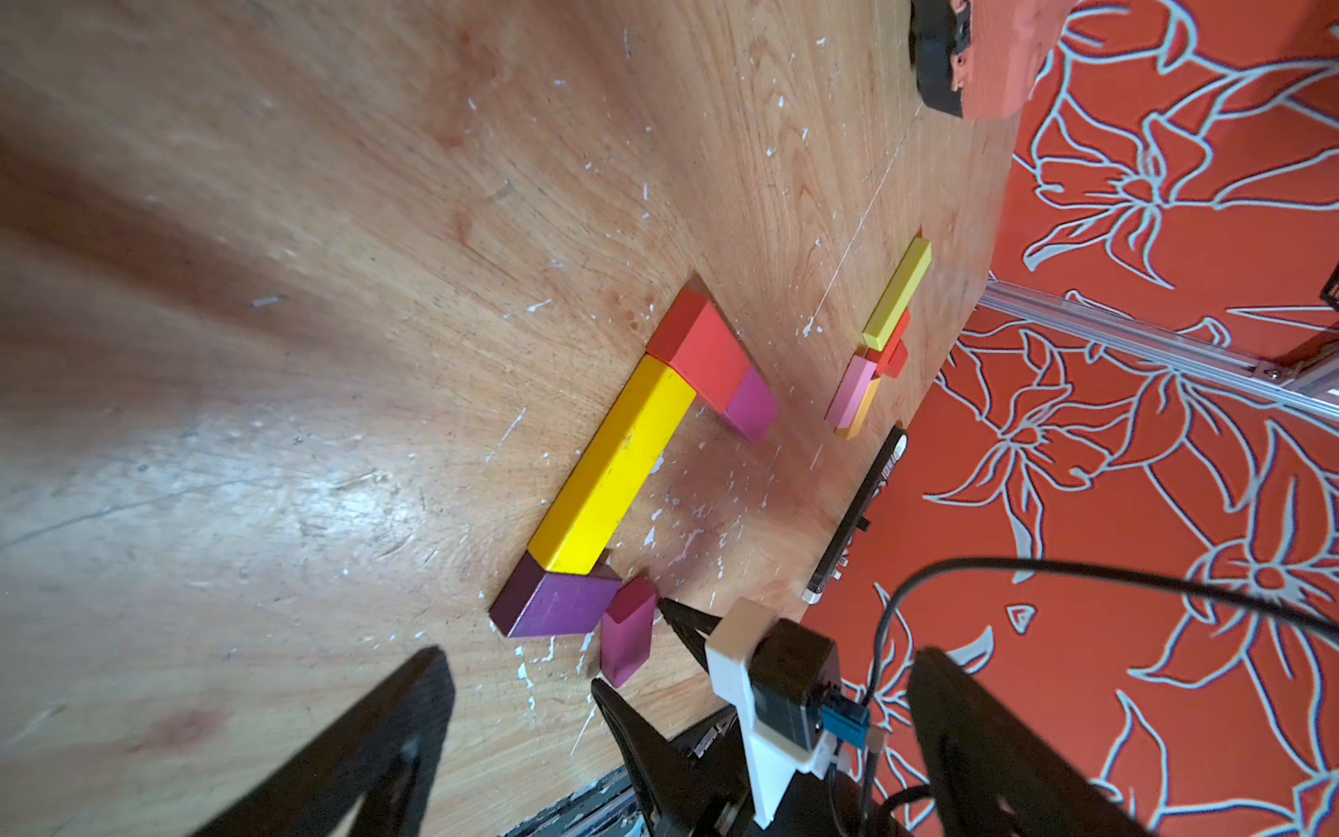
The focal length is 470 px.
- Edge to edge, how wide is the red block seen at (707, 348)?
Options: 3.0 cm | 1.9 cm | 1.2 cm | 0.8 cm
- 3.0 cm
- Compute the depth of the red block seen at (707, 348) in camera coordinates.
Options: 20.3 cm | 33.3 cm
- 20.3 cm
